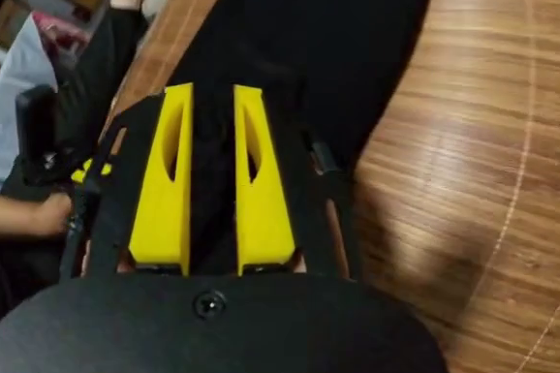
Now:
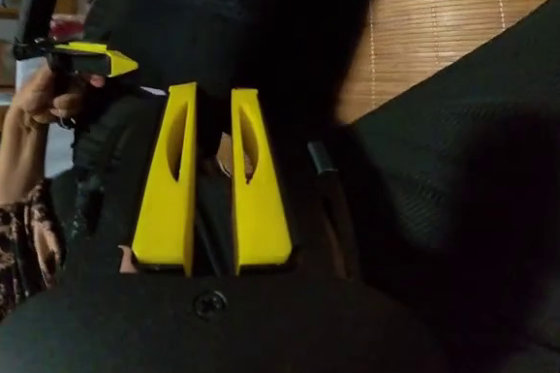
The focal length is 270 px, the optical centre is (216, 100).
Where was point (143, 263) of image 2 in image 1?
on the gripper
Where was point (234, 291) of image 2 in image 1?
on the gripper
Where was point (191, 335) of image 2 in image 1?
on the gripper
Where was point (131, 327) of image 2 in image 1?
on the gripper
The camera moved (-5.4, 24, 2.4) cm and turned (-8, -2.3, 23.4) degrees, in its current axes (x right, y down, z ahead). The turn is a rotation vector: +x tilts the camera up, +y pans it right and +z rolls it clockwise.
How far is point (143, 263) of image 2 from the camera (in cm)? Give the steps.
Match in image 1: it moves with the camera, so can't triangulate
Depth by eye ≈ 5.8 cm
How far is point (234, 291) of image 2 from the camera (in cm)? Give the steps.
Match in image 1: it moves with the camera, so can't triangulate
Depth by eye ≈ 4.7 cm
